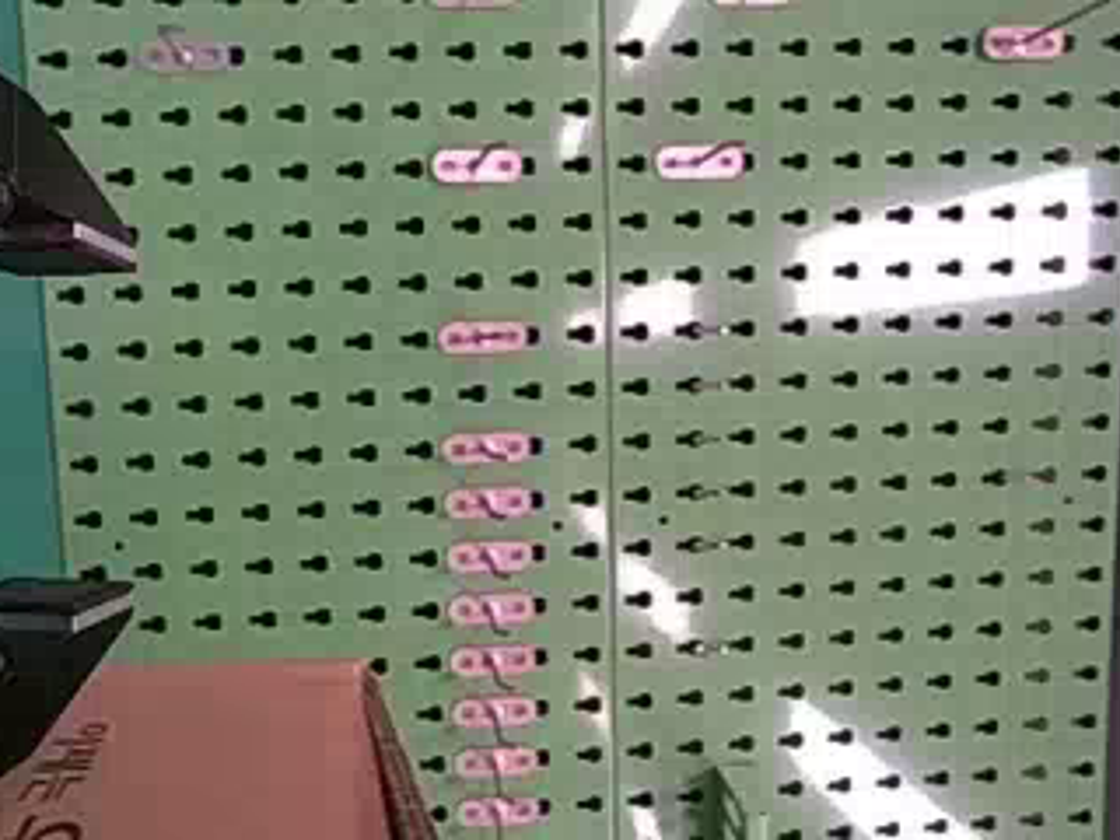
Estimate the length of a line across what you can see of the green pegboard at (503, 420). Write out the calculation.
Physical size ~ 96.2 cm
Opposite edges: (57, 420), (1118, 420)
Size in pixels = 1118 - 57 = 1061 px
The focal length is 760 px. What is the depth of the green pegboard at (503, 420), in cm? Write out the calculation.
Distance from the camera = focal length * physical size / size in pixels = 760 * 96.2 / 1061 = 68.9 cm
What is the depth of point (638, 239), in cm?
66.1
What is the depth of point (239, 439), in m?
0.661
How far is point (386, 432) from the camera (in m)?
0.667
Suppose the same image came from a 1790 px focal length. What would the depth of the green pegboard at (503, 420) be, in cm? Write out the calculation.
Distance from the camera = focal length * physical size / size in pixels = 1790 * 96.2 / 1061 = 162.3 cm
